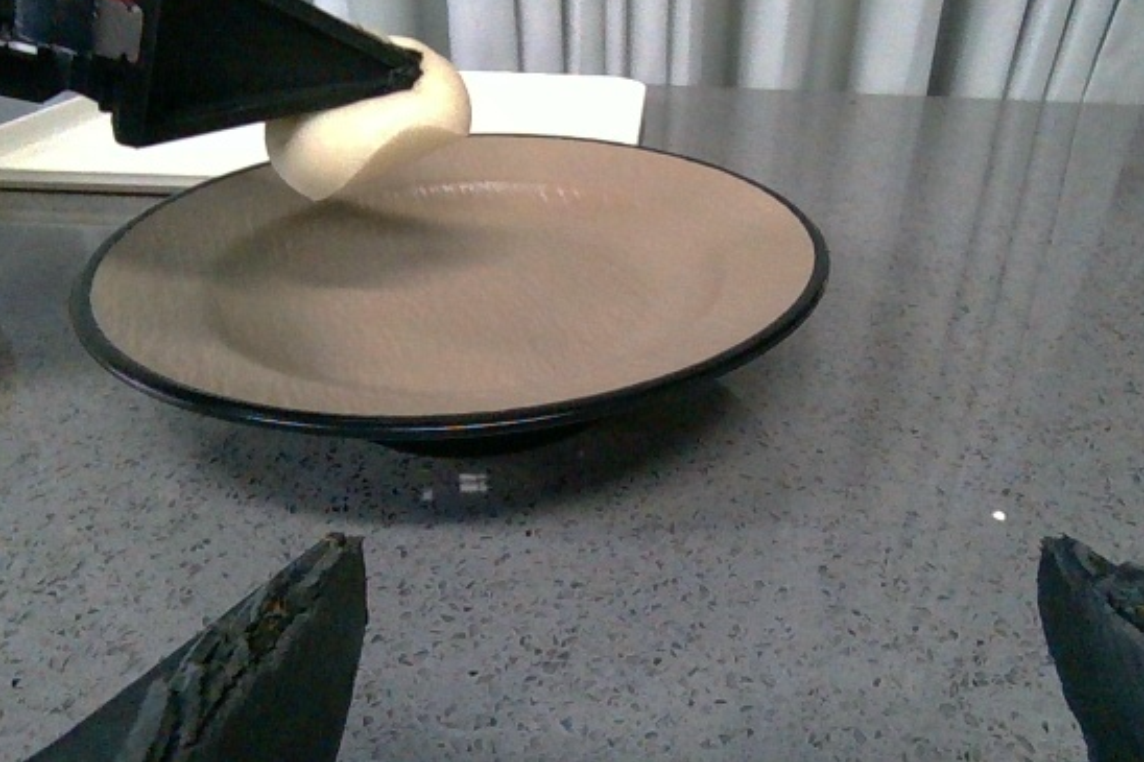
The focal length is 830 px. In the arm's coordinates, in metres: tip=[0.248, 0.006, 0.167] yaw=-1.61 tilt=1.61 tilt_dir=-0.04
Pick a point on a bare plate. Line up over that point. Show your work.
Bare plate: pixel (527, 284)
Going straight down, the gripper lands: below the picture
Error right in the picture ≈ -0.041 m
Error up in the picture ≈ 0.199 m
Picture right, in the arm's axes = (cos(yaw), sin(yaw)) = (cos(-1.61), sin(-1.61)) = (-0.039, -0.999)
Picture up, in the arm's axes = (-sin(yaw), cos(yaw)) = (0.999, -0.039)
Move = error right × picture right + error up × picture up = -0.041 × (-0.039, -0.999) + 0.199 × (0.999, -0.039) = (0.200, 0.033) m
New position = tip + move = (0.248, 0.006) + (0.200, 0.033) = (0.448, 0.039) m
Distance to move = √(0.200² + 0.033²) = 0.203 m
Lined up to begin with (within 0.02 m)? 0.203 ≥ 0.02, so no
